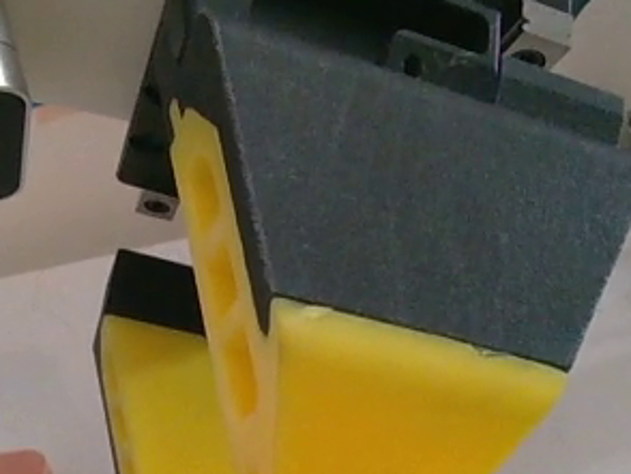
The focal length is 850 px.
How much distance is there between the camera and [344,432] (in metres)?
0.089

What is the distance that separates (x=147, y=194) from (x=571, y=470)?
0.985ft

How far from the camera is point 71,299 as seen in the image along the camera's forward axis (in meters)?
0.697

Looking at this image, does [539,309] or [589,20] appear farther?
[589,20]

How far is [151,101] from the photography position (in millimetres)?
147

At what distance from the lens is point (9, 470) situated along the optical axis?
0.467 m

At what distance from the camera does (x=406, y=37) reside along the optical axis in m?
0.114

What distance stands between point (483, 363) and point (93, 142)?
71.2 centimetres

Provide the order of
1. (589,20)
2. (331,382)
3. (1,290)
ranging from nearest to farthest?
(331,382) → (589,20) → (1,290)

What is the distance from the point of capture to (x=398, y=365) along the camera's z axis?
8.7 cm

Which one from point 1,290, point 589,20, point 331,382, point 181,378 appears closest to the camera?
point 331,382

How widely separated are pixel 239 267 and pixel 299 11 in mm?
42

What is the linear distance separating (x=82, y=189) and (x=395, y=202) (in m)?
0.727

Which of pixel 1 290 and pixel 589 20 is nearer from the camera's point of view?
pixel 589 20

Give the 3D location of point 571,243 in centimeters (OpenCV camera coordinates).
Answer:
(3.0, 0.1, 10.0)

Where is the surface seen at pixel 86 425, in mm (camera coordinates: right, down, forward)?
(-151, 125, 542)

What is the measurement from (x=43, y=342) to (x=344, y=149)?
600mm

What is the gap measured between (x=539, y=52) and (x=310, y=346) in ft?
0.262

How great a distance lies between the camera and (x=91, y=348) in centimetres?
62.2

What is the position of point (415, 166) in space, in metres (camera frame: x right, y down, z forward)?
(0.011, -0.008, 0.097)

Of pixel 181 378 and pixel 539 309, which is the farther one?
pixel 181 378

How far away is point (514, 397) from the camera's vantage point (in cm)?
9.0

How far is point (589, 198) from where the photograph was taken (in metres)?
0.103
